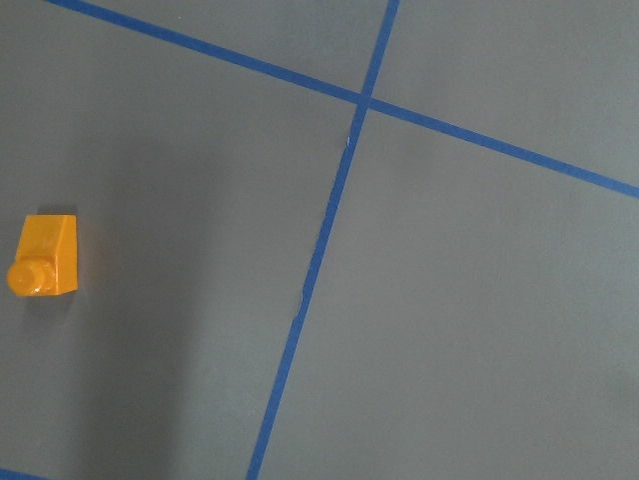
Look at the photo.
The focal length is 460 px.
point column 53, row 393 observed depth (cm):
39.3
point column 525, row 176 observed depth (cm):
43.6
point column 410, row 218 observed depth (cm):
42.4
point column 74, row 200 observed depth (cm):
39.1
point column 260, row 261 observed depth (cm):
41.0
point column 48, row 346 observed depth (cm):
39.1
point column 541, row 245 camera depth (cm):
44.0
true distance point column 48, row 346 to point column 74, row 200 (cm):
12.6
